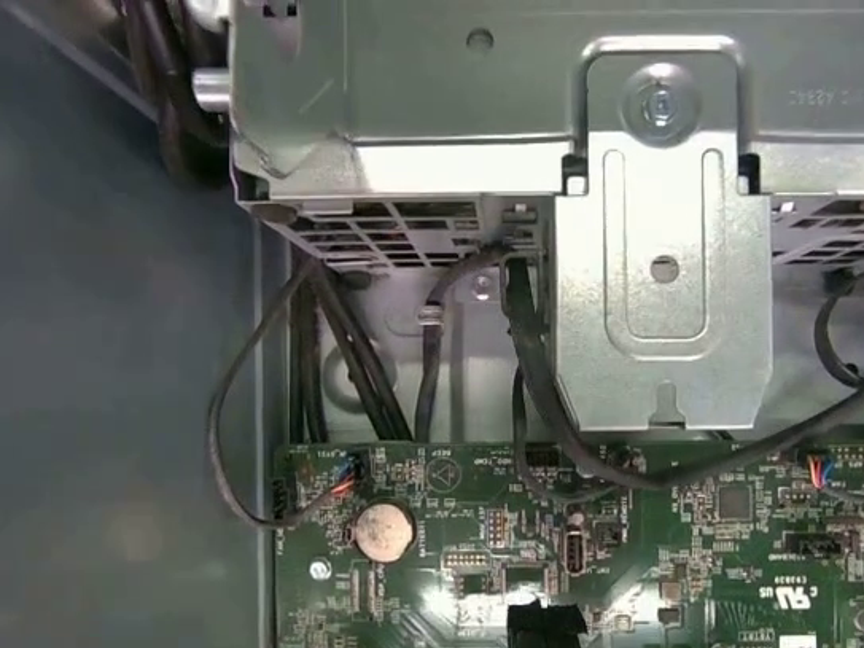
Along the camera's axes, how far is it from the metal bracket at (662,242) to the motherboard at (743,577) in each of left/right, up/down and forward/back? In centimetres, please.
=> right: 4.9 cm, then down: 9.9 cm, then forward: 8.2 cm
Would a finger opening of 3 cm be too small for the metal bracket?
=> yes
